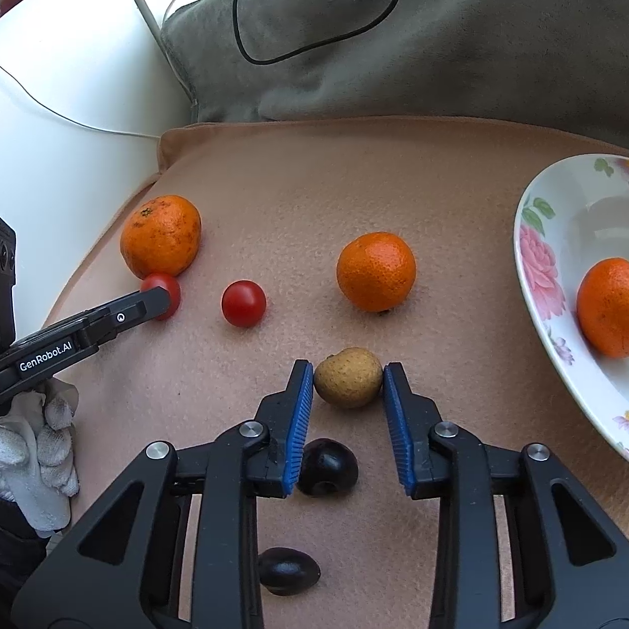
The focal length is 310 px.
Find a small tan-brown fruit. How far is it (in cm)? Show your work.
Pixel: (349, 378)
Endpoints: (318, 394), (382, 365)
Span in the image = sqrt((382 - 318)**2 + (394 - 365)**2) = 70 px
True span ~ 2.8 cm
Depth = focal length * true span / span in the image = 310 * 2.8 / 70 = 12.4 cm
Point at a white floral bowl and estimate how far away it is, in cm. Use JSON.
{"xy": [569, 216], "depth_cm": 12.4}
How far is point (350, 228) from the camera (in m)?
0.18
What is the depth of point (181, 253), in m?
0.20
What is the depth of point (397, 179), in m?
0.20
